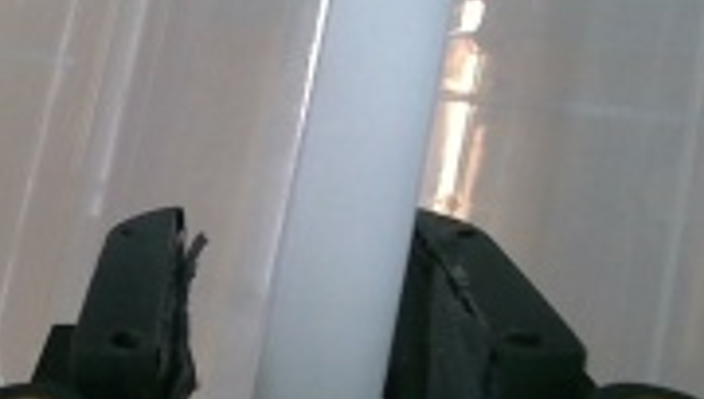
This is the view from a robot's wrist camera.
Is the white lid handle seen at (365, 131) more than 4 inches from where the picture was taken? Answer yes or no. no
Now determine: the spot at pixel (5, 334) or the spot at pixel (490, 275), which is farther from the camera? the spot at pixel (5, 334)
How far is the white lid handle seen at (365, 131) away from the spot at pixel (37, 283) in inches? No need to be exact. 12 inches
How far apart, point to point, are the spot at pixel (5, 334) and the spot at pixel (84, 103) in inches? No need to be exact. 4 inches
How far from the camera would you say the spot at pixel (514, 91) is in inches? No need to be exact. 12 inches
